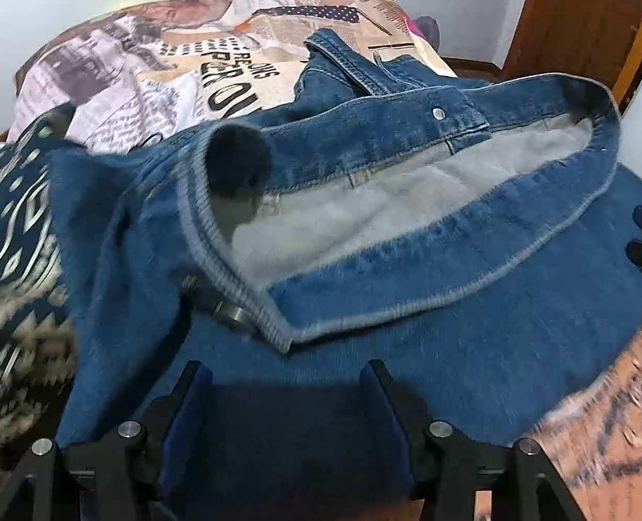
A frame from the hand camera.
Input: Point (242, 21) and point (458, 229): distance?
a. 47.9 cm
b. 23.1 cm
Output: a. 47.9 cm
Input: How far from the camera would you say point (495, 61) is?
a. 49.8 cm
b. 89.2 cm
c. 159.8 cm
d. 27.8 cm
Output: c. 159.8 cm
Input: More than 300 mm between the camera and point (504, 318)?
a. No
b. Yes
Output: a. No
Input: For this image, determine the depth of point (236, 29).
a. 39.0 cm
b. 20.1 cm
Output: a. 39.0 cm
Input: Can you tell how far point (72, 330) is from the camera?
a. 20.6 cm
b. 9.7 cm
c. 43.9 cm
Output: b. 9.7 cm
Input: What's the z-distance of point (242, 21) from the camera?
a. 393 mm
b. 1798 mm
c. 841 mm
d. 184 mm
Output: a. 393 mm
